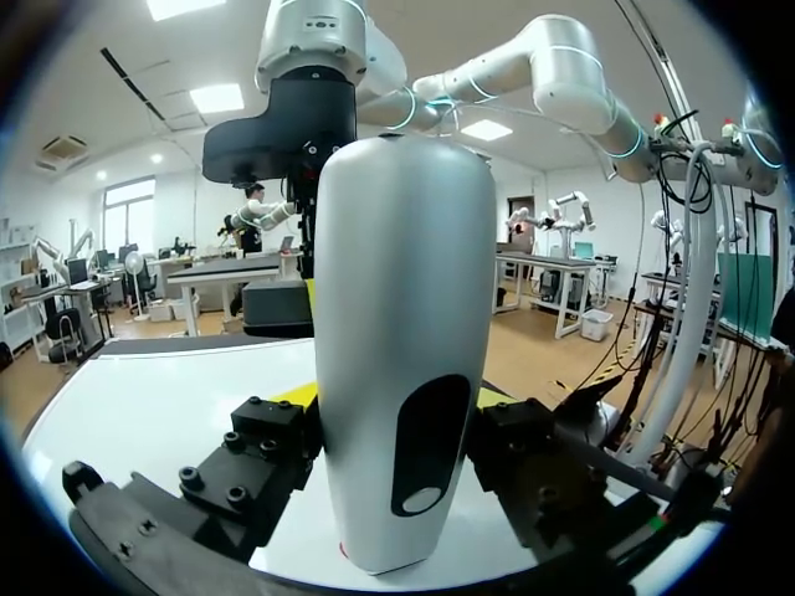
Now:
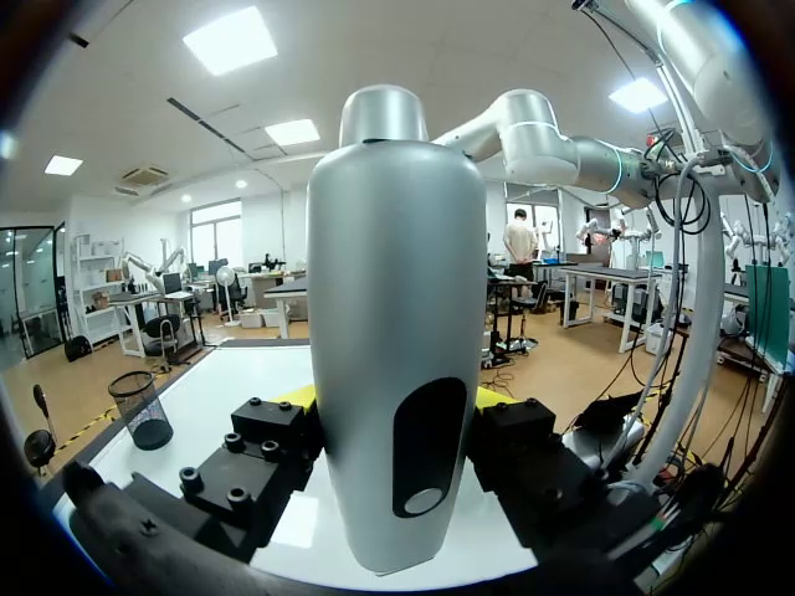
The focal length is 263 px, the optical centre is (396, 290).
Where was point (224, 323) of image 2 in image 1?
[133, 317]
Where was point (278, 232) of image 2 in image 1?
[190, 213]
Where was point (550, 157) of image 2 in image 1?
[595, 91]
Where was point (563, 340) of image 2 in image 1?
[495, 327]
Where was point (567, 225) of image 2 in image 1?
hidden
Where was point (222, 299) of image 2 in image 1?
[132, 290]
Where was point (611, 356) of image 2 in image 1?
[548, 343]
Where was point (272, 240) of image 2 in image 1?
[183, 222]
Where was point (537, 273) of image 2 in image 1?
hidden
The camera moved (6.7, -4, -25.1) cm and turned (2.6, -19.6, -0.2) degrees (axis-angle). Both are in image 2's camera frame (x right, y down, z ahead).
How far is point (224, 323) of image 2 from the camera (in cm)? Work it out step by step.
In image 1: (133, 317)
Lens distortion: too large to triangulate
Estimated depth: about 380.9 cm
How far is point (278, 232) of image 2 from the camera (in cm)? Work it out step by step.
In image 1: (190, 213)
Lens distortion: too large to triangulate
Estimated depth: about 499.1 cm
